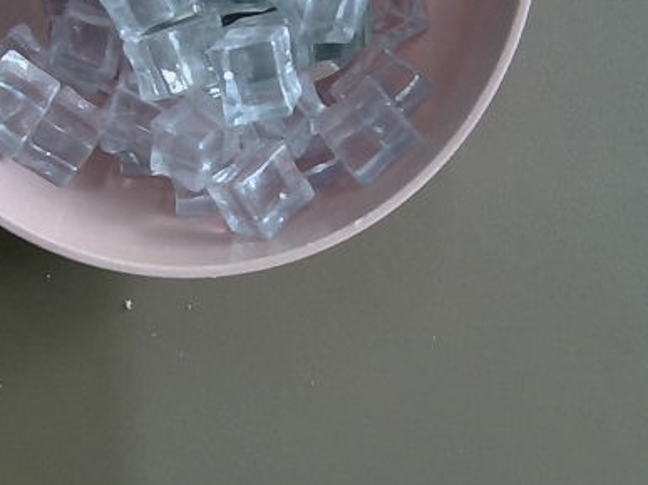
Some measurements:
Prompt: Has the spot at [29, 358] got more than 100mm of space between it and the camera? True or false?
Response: True.

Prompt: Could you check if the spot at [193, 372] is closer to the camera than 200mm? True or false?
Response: False.

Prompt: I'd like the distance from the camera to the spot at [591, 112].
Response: 337mm, roughly.

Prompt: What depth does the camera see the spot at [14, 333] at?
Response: Depth: 325mm.

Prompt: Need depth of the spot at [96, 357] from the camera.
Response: 331mm.

